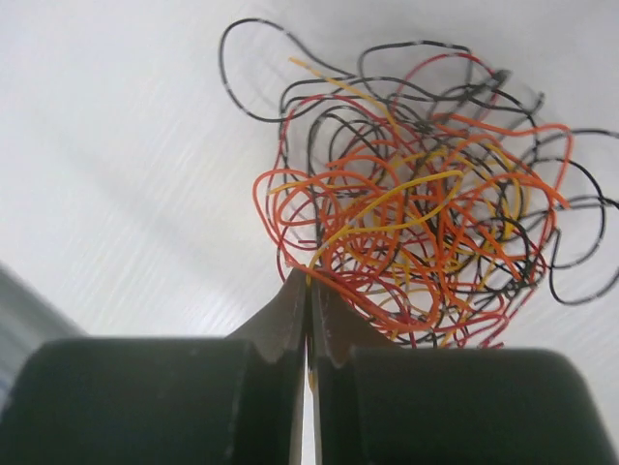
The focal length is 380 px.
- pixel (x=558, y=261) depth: 195 millimetres
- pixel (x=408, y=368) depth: 32 millimetres
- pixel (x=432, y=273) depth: 200 millimetres
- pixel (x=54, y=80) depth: 222 millimetres
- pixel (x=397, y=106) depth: 190 millimetres
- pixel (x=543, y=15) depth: 168 millimetres
